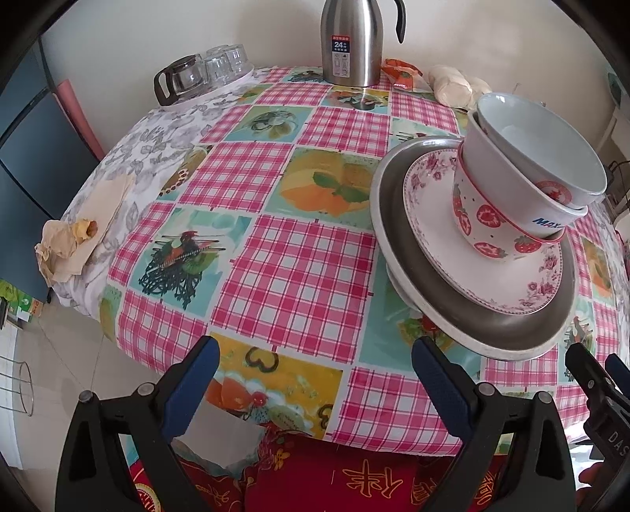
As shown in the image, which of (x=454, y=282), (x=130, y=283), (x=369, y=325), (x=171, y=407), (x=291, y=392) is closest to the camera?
(x=171, y=407)

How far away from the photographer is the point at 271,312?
199 millimetres

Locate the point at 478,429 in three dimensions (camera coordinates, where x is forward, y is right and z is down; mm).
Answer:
(46, 47, 46)

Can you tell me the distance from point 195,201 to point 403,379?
0.297 meters

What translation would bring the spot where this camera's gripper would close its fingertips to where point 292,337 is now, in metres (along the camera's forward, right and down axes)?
(0.058, -0.017, 0.018)

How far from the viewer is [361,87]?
0.394 metres

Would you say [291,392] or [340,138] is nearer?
[291,392]

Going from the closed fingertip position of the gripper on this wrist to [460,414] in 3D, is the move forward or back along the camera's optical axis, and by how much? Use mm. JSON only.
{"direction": "back", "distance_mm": 70}

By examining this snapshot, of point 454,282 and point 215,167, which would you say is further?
point 215,167

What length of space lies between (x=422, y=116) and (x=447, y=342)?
0.371m

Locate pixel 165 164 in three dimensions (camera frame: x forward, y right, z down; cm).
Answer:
(31.4, -24.3, -17.5)

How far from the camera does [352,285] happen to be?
0.208 meters

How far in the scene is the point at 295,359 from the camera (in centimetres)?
18.1

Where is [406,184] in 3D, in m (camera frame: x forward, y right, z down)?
(0.185, 0.078, -0.073)

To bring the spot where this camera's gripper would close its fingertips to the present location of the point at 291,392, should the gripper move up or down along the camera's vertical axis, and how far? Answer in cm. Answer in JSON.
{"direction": "down", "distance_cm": 5.9}

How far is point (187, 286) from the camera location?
0.212 m

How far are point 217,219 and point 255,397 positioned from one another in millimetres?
188

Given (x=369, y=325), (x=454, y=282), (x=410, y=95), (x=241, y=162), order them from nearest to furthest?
(x=454, y=282) → (x=369, y=325) → (x=241, y=162) → (x=410, y=95)

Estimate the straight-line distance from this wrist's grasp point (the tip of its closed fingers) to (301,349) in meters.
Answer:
0.061

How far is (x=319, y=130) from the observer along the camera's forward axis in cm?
31.4

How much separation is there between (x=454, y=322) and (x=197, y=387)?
0.490 feet

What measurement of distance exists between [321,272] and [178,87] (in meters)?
0.613

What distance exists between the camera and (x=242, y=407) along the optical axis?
0.168 m

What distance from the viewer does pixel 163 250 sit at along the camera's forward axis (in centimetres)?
23.4

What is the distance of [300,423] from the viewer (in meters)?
0.160

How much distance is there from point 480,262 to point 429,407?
5.09 inches

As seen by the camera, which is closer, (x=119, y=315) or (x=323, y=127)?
(x=119, y=315)
